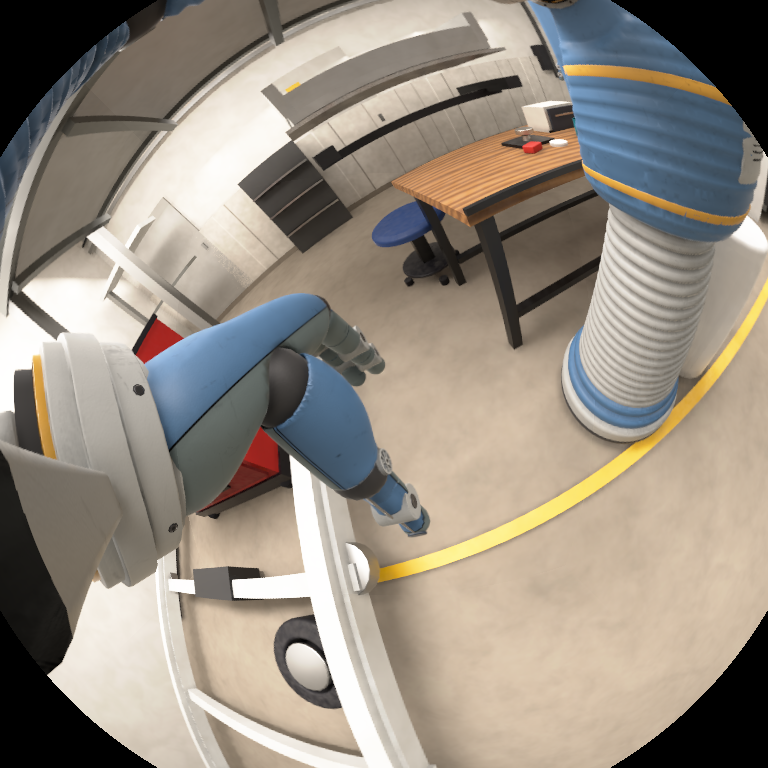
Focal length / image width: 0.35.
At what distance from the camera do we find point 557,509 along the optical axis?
858 millimetres

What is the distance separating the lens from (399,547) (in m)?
1.128

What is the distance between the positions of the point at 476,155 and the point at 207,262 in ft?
15.489

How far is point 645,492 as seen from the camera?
0.669 m

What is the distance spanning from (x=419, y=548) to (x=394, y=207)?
3.706m

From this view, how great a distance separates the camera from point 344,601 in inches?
31.69

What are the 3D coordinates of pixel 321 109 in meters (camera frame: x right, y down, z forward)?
(-0.520, -2.284, 1.350)

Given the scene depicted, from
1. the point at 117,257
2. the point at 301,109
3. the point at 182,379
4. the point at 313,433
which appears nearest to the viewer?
the point at 182,379

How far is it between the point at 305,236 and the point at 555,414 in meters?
4.107

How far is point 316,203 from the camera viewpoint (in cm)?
330.0

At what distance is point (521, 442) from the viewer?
109.2cm

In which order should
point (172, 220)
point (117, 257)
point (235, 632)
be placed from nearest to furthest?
point (235, 632) < point (117, 257) < point (172, 220)

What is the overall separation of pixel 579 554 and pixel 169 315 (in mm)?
6569

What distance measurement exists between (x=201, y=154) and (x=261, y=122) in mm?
1057

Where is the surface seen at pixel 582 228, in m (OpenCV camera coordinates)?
(1.521, -1.191, 1.415)

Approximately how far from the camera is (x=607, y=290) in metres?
0.530

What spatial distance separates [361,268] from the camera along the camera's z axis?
256.4 centimetres

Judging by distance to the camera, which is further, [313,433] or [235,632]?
[235,632]

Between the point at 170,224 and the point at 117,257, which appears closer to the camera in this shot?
the point at 117,257

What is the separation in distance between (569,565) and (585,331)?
0.922 metres

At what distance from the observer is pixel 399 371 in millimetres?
1657

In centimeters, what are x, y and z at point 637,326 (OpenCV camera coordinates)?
(66.9, -15.2, 47.3)
